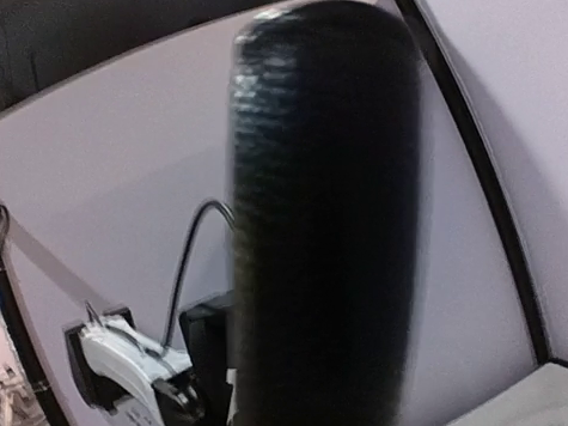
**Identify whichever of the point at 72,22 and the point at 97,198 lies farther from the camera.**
the point at 72,22

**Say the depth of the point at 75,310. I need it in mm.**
712 millimeters

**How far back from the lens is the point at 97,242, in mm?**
729 millimeters

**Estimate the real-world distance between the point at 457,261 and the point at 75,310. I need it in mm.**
777 millimeters

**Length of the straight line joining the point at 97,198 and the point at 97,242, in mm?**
85 millimeters

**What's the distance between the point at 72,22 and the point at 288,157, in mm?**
3500 millimeters

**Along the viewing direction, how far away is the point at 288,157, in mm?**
46 millimeters

